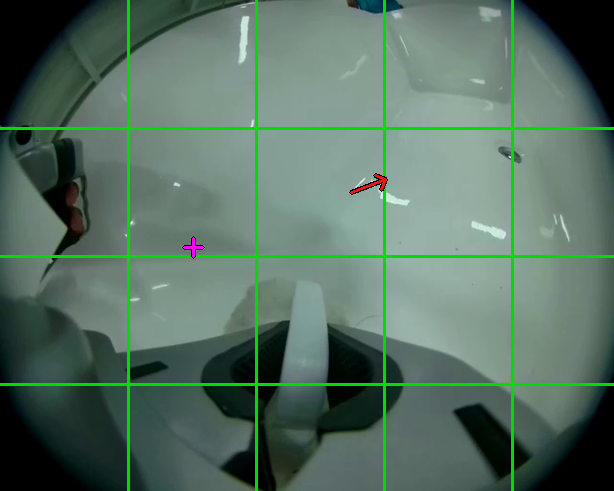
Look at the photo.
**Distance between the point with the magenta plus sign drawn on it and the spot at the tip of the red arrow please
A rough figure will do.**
Roughly 36 cm

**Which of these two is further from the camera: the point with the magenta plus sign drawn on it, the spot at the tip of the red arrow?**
The spot at the tip of the red arrow

